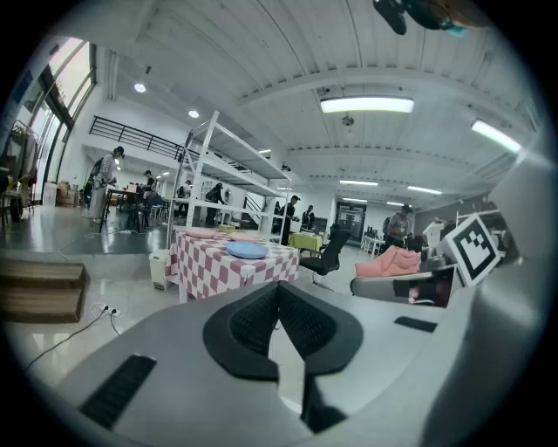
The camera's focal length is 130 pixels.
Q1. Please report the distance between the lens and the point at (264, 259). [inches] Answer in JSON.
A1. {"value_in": 26.1}

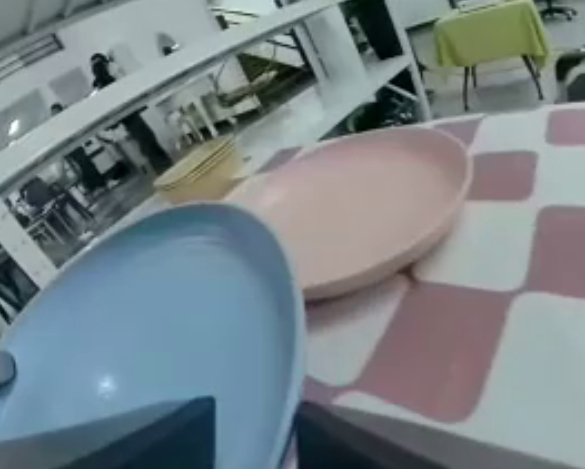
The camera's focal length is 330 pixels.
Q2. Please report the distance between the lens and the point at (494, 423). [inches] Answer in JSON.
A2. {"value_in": 5.0}

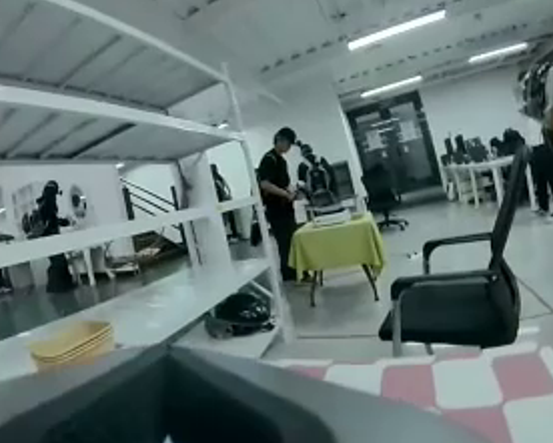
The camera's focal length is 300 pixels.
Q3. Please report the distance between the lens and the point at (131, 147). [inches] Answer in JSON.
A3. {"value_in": 56.7}

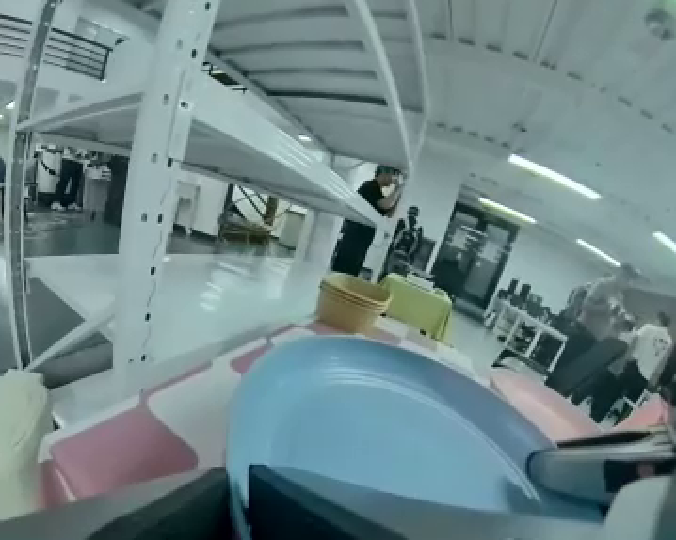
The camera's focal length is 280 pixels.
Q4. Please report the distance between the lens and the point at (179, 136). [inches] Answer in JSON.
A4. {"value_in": 10.3}

